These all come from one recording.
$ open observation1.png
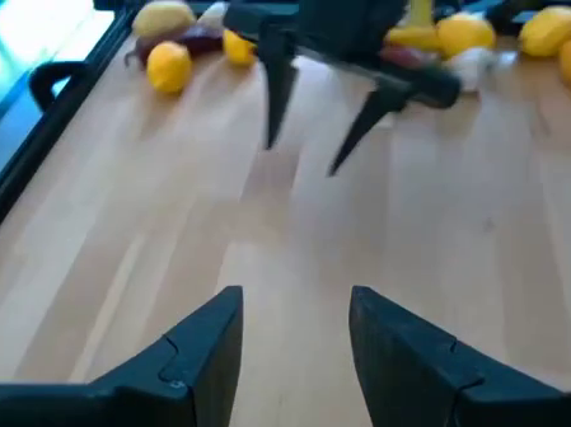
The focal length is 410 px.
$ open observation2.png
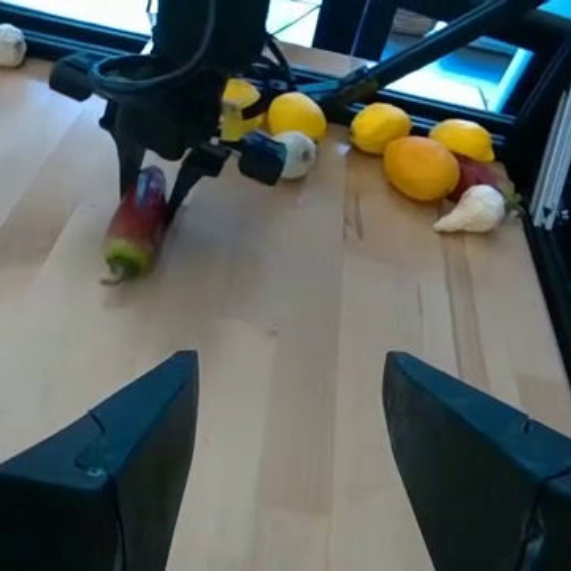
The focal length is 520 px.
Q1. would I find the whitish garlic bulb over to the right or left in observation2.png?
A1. left

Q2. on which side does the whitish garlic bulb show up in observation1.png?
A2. right

